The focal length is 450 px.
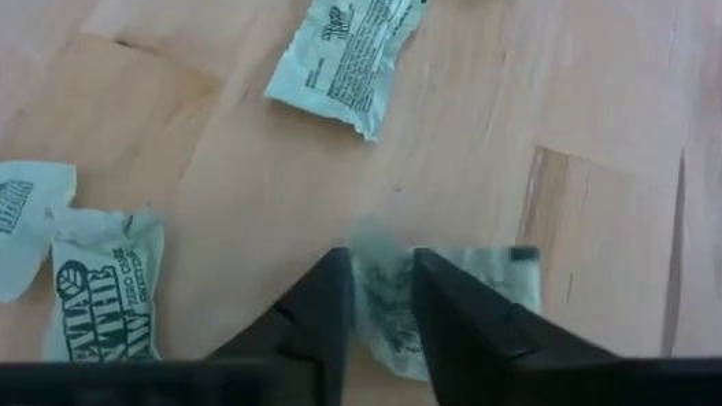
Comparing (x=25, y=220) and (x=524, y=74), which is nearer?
(x=25, y=220)

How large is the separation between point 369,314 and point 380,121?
0.167 feet

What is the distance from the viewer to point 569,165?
0.127m

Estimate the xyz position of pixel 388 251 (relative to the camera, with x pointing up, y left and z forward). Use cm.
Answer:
(-1.2, -0.7, 11.1)

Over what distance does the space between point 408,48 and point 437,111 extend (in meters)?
0.021

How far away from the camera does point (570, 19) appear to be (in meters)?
0.141

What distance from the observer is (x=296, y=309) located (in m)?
0.074

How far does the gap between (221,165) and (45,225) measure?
42mm

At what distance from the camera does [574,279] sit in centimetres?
11.9

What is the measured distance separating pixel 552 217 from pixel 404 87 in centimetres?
5.4

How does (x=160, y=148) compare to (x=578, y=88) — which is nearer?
(x=160, y=148)

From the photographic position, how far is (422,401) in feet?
0.346

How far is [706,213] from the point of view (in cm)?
13.0

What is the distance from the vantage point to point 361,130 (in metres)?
0.119

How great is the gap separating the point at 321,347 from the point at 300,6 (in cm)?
10.3

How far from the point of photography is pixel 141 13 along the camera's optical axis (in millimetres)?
122

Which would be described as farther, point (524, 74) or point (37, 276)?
point (524, 74)

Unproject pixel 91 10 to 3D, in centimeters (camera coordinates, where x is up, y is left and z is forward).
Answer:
(5.3, 7.5, 12.0)

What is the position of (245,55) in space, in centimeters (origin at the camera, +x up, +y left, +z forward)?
(4.1, 3.2, 12.3)

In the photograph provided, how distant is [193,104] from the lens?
11.7 cm

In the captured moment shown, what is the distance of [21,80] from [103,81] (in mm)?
20
